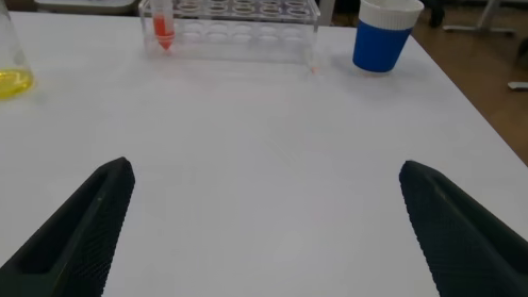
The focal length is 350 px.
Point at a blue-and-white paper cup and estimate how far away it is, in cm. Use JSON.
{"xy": [389, 13], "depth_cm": 42.6}
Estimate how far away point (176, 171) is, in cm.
33.3
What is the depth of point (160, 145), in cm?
36.1
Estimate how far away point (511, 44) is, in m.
2.54
